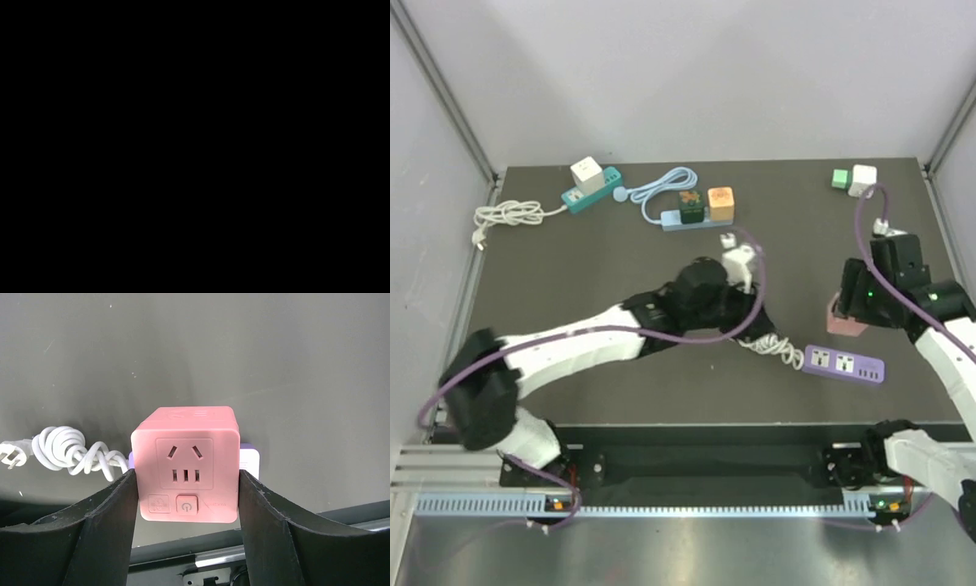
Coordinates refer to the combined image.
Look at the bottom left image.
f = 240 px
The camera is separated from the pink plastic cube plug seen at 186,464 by 5.1 in.
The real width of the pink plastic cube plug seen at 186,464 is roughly 2.3 in.
